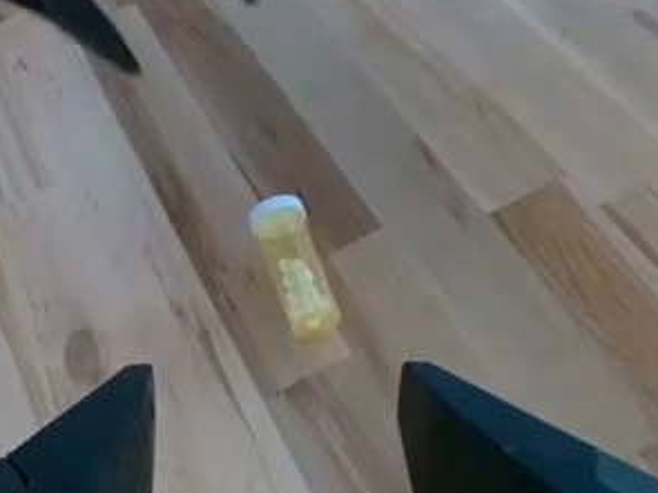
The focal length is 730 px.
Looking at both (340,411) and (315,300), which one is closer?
(340,411)

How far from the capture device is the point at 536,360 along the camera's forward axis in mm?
314

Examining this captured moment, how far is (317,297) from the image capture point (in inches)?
13.02

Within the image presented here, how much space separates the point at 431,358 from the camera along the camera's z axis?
316mm

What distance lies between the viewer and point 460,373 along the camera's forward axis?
312 mm

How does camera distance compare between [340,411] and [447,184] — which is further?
[447,184]

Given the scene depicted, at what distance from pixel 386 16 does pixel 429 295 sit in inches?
7.14

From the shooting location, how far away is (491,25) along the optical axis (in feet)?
1.371

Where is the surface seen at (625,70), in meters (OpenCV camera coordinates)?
(0.147, -0.089, 0.394)

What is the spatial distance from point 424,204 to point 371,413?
0.108 meters

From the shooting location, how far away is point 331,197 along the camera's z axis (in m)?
0.363

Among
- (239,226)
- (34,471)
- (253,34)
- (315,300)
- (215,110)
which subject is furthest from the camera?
(253,34)

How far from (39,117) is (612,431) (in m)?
0.333

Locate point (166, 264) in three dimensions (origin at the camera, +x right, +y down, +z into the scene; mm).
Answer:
(-80, 9, 348)

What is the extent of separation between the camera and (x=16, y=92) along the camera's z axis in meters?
0.419

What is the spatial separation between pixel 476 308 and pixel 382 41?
0.565 ft

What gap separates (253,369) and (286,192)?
96mm

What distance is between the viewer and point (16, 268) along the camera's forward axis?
1.151 feet

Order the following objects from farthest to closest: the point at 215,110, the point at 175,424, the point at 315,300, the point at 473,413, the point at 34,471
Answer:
the point at 215,110
the point at 315,300
the point at 175,424
the point at 473,413
the point at 34,471

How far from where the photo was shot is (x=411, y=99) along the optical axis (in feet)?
1.291

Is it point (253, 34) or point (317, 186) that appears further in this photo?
point (253, 34)

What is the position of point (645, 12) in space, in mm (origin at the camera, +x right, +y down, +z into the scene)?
(165, -124, 415)

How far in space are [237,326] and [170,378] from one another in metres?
0.038
